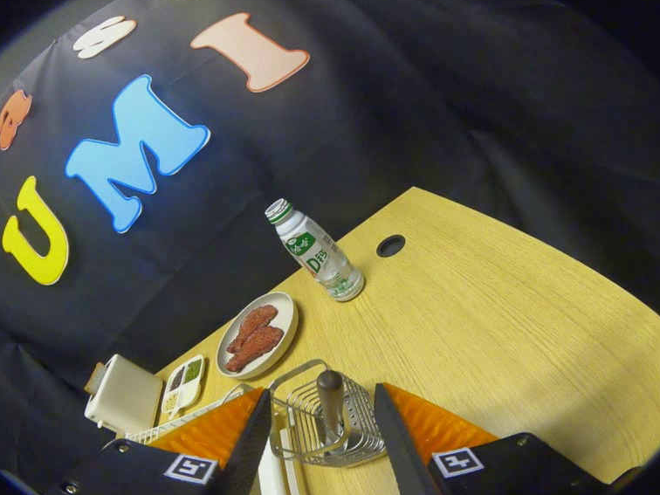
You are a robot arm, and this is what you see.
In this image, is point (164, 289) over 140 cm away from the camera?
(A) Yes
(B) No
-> B
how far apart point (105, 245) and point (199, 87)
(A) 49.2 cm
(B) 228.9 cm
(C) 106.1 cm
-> A
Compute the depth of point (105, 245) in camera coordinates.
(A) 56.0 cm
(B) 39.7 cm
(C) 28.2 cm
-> A
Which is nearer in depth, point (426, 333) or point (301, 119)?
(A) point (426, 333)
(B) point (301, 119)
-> A
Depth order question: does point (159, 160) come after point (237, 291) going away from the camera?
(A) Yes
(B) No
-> B
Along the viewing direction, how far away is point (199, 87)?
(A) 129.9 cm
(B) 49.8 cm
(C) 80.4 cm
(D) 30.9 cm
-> B
